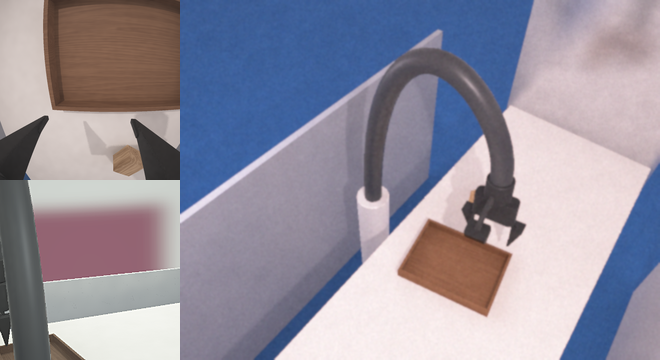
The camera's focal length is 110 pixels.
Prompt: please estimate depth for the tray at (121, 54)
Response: roughly 15.2 cm

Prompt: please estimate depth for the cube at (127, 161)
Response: roughly 17.4 cm

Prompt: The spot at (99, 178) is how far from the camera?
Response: roughly 27.8 cm

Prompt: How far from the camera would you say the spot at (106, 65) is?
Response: roughly 16.1 cm

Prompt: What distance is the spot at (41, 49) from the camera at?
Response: roughly 16.9 cm

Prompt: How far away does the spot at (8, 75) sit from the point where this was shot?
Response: roughly 19.7 cm

